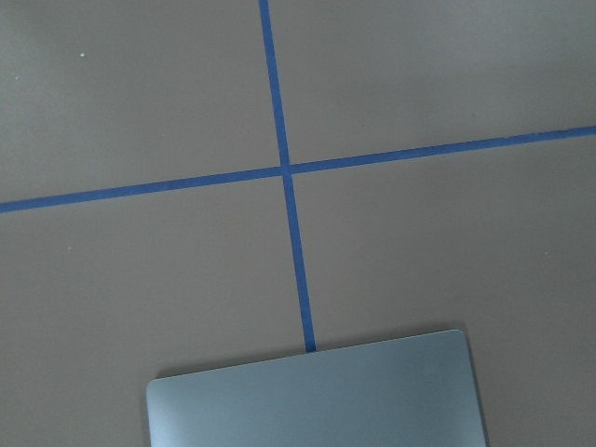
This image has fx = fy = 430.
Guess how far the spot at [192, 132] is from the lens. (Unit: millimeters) 448 millimeters
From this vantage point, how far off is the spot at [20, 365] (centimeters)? 41.1 centimeters
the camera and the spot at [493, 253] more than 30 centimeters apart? yes
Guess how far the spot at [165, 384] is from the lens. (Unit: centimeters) 40.7 centimeters
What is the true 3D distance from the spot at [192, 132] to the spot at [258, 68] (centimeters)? 9.8 centimeters
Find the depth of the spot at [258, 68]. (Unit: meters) 0.459 meters
